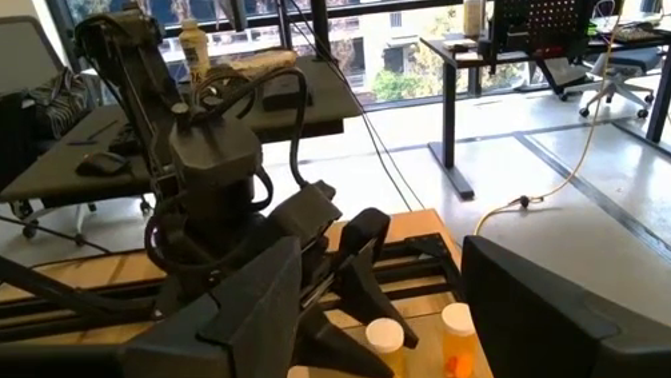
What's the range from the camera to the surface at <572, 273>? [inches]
I'd say 72.9 inches.
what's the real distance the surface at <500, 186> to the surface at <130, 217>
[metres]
Around 2.188 metres, point to point.
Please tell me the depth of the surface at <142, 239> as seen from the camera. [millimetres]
It's roughly 2319 millimetres from the lens.
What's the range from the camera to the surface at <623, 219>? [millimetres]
Around 2132 millimetres.
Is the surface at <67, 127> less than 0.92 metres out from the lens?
No.
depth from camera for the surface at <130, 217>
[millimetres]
2556 millimetres from the camera.
